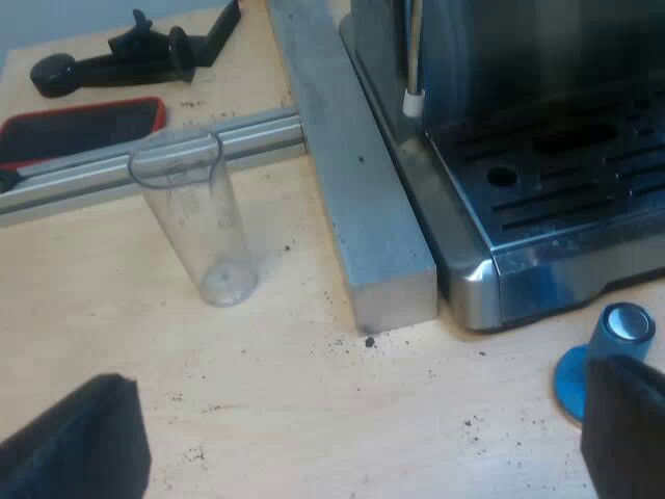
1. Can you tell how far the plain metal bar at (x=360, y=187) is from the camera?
about 399 mm
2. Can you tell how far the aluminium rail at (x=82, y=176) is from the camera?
about 483 mm
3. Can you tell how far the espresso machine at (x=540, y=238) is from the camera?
about 354 mm
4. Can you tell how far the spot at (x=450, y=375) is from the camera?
about 359 mm
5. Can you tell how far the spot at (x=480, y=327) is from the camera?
about 366 mm
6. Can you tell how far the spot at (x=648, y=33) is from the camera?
about 416 mm
